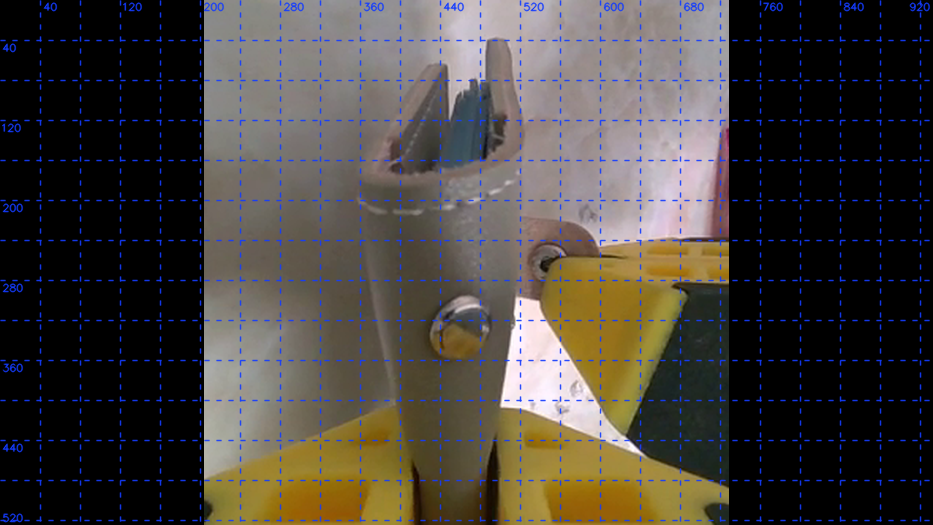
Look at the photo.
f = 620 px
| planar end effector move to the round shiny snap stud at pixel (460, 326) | Right by 0.0 in, then up by 1.4 in. |
